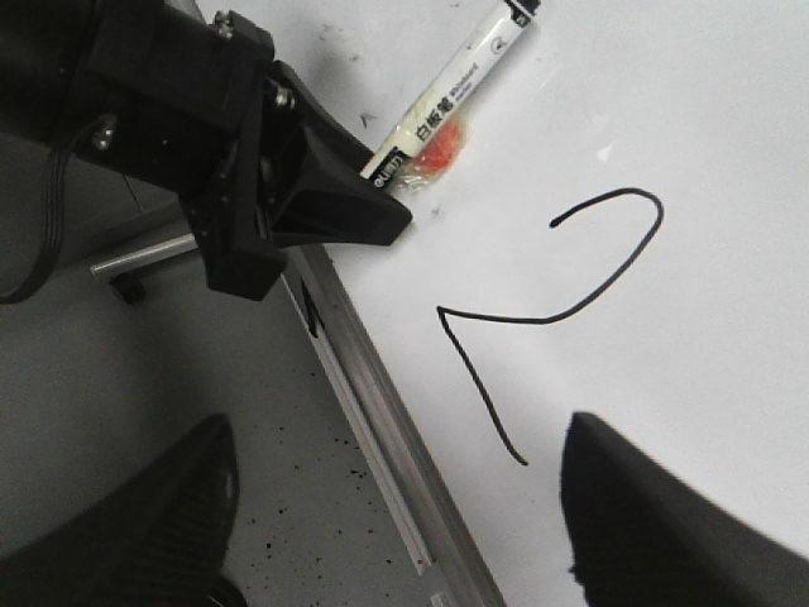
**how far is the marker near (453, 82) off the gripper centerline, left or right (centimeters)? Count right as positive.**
1.9

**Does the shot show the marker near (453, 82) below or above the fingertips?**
above

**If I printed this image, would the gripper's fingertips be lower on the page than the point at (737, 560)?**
no

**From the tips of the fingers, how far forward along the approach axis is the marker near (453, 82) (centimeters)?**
16.7

